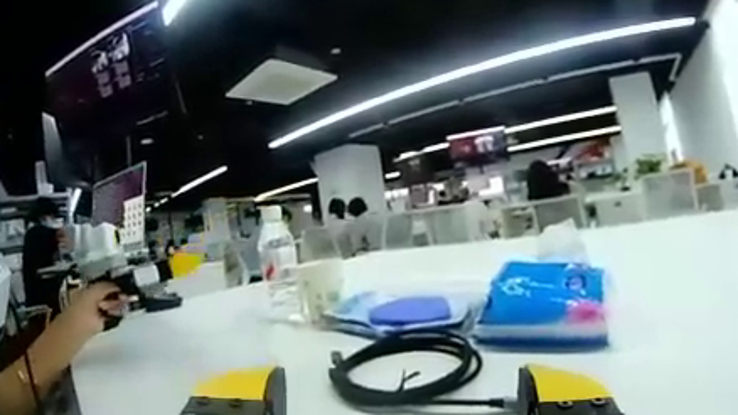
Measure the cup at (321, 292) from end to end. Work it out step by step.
True size ≈ 7.8 cm
Edges: (318, 260), (324, 312)
Size in the image = √((324 - 318)² + (312 - 260)²) = 52 px
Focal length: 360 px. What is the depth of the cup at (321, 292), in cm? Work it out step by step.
Distance = focal length × true size / size in the image = 360 × 7.8 / 52 = 54.0 cm
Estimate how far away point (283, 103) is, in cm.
424.0
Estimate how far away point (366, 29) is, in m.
3.232
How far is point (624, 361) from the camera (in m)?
0.223
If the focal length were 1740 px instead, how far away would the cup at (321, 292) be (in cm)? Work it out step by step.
Distance = focal length × true size / size in the image = 1740 × 7.8 / 52 = 261.0 cm
